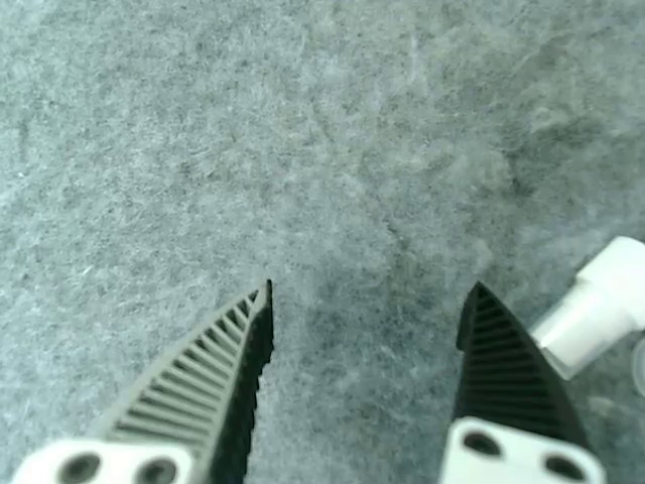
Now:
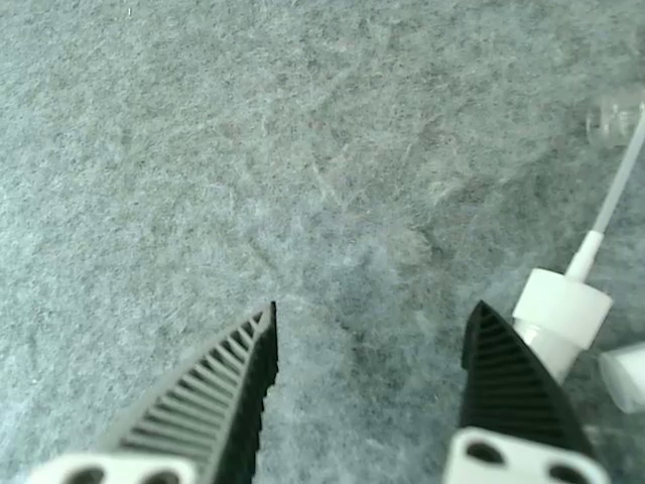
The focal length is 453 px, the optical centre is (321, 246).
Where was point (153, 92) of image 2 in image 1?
out of view
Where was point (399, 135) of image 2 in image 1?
[516, 39]
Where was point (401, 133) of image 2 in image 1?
[519, 38]
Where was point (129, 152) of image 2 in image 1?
out of view
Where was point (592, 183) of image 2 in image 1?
out of view
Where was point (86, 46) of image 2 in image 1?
out of view
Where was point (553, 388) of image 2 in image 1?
on the gripper
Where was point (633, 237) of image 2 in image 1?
out of view
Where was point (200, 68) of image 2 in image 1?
out of view
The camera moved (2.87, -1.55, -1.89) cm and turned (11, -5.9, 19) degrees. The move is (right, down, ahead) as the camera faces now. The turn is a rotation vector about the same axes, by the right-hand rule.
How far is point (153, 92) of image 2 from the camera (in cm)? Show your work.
In image 1: out of view, so can't triangulate
Depth ≈ 20.7 cm
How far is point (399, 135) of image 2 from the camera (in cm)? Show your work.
In image 1: (516, 39)
Lens distortion: small
Corrected for the turn = (516, 39) rotated by (-11, 5.9, -19) degrees = (492, 73)
Parallax in x = 492 - 399 = 93 px
Pixels from centre = 492 - 321 = 171 px
Depth = (focal length * move right - pixels from centre * move ahead) / parallax = (453 * 2.87 - 171 * (-1.89)) / 93 = (1300.11 - (-323.19)) / 93 = 1623.3 / 93 = 17.5 cm
